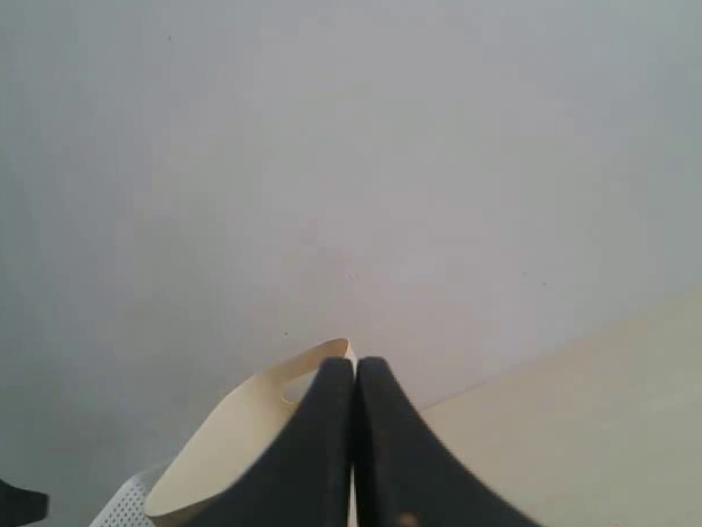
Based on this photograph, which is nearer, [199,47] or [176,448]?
[199,47]

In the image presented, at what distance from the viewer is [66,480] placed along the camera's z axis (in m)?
0.80

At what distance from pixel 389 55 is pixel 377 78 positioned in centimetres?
2.6

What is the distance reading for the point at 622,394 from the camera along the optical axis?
530 mm

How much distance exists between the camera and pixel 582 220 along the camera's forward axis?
0.61 meters

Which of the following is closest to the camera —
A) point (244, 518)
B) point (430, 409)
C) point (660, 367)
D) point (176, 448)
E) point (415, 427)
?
point (244, 518)

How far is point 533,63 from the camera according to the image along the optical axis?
57.4 centimetres

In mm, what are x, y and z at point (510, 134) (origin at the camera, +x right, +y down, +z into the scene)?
(169, -137, 597)

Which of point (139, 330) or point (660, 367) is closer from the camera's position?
point (660, 367)

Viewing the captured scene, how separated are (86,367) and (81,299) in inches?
3.66

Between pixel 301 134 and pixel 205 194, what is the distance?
134 millimetres

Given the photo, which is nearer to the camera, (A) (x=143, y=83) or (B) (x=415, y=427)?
(B) (x=415, y=427)

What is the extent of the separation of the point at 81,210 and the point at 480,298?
482mm

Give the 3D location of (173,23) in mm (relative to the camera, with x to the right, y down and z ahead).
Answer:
(-190, -258, 602)

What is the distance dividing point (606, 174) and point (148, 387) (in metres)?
0.61

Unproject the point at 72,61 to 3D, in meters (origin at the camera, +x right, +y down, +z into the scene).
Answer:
(-0.309, -0.225, 0.626)

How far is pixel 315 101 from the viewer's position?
609 millimetres

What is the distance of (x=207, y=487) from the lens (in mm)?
559

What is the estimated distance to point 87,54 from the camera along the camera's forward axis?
24.49 inches

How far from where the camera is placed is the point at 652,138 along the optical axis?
58.2 centimetres

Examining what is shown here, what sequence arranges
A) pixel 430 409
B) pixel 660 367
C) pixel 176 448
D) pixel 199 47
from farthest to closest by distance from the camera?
pixel 176 448 > pixel 430 409 > pixel 199 47 > pixel 660 367

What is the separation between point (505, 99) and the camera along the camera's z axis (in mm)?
587

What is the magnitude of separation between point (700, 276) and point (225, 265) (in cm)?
53.4
